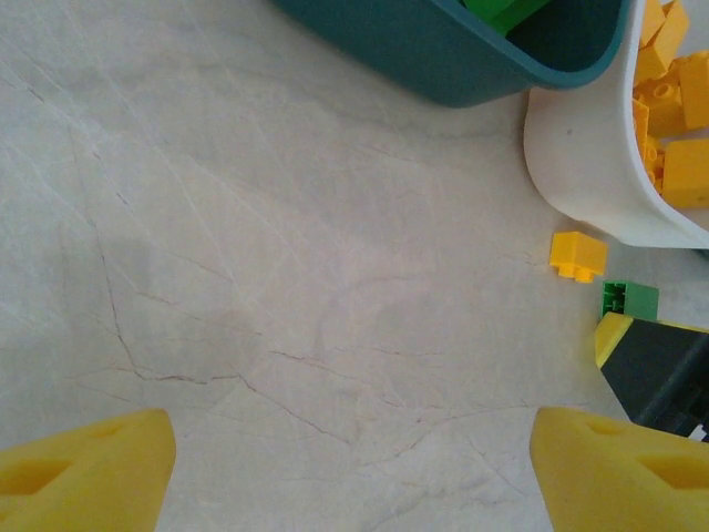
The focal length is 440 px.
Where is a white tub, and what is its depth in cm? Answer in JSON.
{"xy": [584, 163], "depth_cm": 20.5}
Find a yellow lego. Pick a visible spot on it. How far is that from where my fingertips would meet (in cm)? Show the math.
Where the fingertips would meet: at (351, 432), depth ~ 9.3 cm
Yellow lego: at (579, 255), depth ~ 24.5 cm
Forward = object depth - fingertip depth = 24.5 - 9.3 = 15.2 cm
Right of the fingertips ~ 13.1 cm
Down from the fingertips ~ -4.2 cm
Straight-line distance = sqrt(forward**2 + right**2 + down**2) = sqrt(15.2**2 + 13.1**2 + (-4.2)**2) = 20.5 cm
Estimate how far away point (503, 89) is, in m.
0.174
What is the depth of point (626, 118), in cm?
17.9
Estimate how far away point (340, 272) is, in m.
0.187
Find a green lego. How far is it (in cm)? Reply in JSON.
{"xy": [628, 298], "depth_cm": 26.6}
